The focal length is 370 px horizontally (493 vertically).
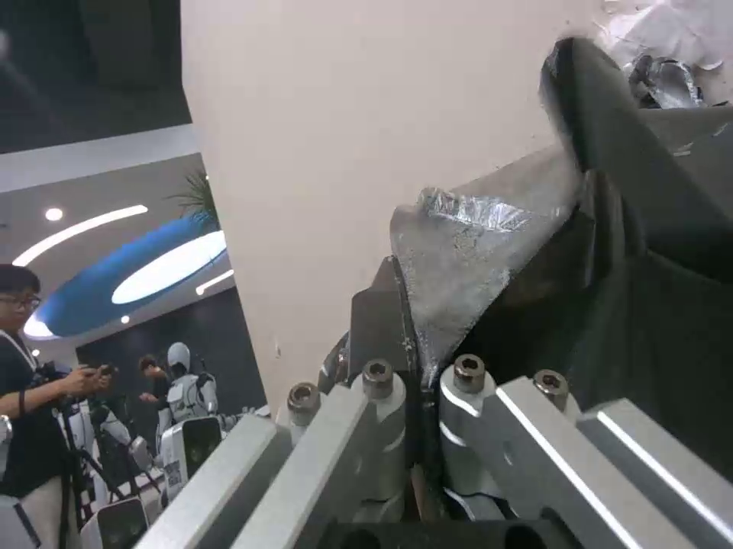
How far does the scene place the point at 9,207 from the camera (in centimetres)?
289.0

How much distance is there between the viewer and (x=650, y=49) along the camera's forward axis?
11.81 inches

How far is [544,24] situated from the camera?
0.364 metres

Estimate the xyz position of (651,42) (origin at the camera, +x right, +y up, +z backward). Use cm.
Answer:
(23.3, 14.4, -29.9)

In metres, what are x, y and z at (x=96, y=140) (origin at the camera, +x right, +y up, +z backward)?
(-2.278, 0.852, -3.064)

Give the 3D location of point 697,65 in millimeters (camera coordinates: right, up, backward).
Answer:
(251, 120, -277)

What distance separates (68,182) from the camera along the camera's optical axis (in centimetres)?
298.2

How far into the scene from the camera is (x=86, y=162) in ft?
9.932

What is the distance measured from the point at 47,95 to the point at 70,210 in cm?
70.0

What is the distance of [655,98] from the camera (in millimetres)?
299

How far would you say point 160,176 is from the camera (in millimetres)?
3365

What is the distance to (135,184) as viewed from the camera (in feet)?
10.812

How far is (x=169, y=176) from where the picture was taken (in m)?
3.411
